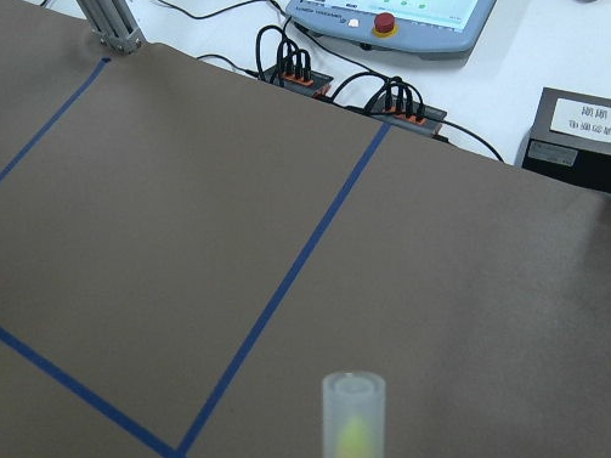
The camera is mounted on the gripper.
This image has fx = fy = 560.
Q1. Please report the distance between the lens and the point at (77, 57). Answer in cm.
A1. 78.0 cm

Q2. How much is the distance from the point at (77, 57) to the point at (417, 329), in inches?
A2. 23.7 in

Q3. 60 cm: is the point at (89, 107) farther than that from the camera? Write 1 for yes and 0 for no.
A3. 1

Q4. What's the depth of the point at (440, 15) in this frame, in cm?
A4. 80.3 cm

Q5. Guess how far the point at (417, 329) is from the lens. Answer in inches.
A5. 20.1 in

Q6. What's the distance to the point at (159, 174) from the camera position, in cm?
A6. 65.2 cm

